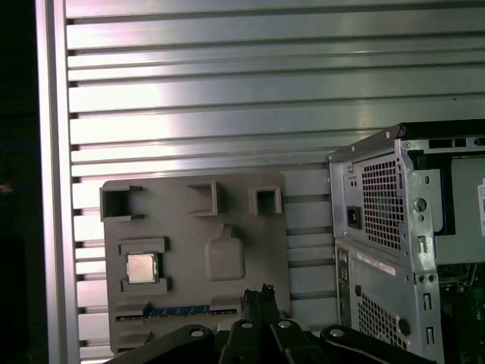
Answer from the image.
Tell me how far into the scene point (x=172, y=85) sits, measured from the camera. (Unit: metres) 0.374 m from the camera.
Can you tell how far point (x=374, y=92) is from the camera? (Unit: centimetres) Roughly 37.9 cm.
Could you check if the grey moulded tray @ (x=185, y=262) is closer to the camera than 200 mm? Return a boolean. False
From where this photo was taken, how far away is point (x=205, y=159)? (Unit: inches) Looks like 14.7 in.
